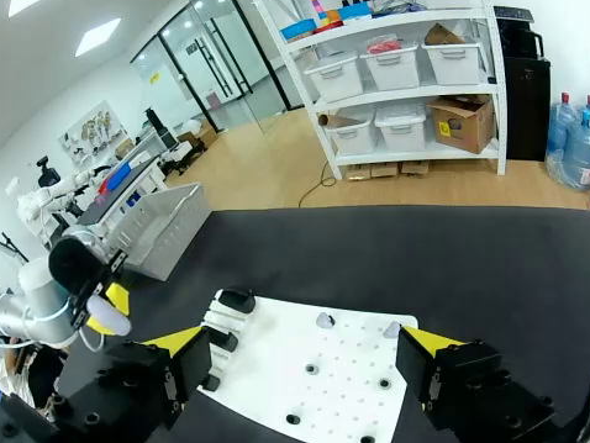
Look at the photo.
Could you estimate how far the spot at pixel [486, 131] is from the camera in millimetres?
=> I'd say 1154 mm.
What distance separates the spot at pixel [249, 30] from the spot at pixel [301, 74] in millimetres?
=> Best guess: 2224 mm.
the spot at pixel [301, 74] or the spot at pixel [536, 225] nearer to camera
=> The spot at pixel [536, 225].
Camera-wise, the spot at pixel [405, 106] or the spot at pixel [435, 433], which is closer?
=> That would be the spot at pixel [435, 433].
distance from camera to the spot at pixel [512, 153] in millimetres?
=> 1196 mm, roughly.
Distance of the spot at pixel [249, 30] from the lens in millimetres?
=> The spot at pixel [249, 30] sits about 2744 mm away.
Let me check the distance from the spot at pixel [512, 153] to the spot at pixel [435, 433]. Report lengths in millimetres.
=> That's roughly 1758 mm.
